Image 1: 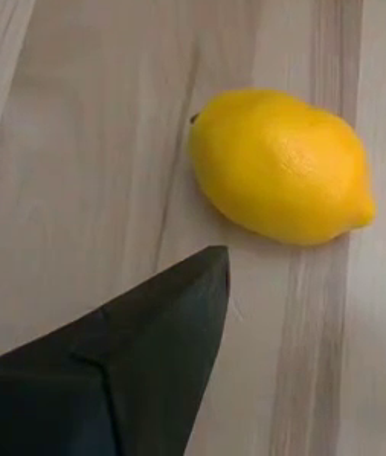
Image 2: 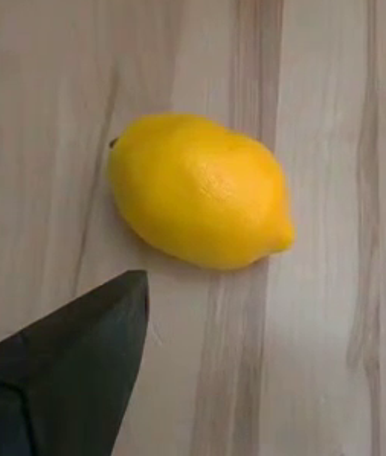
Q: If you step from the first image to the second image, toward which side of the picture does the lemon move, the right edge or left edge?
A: Left edge
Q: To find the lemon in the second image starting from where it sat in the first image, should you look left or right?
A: Left
